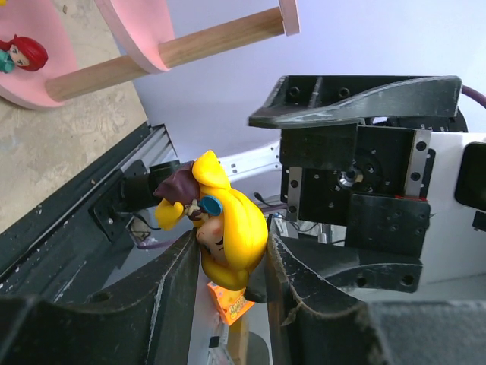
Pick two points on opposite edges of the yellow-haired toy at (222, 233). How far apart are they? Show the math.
Physical size ~ 5.4 cm
Edges: (174, 173), (252, 270)
Apparent size = sqrt((252 - 174)**2 + (270 - 173)**2) = 124 px
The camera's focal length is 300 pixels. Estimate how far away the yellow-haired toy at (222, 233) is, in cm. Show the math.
Distance from the camera = focal length * physical size / apparent size = 300 * 5.4 / 124 = 13.1 cm
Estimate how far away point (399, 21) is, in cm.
63.2
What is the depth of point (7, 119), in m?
0.355
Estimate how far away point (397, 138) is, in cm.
19.8
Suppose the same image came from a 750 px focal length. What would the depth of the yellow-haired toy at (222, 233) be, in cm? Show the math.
Distance from the camera = focal length * physical size / apparent size = 750 * 5.4 / 124 = 32.7 cm
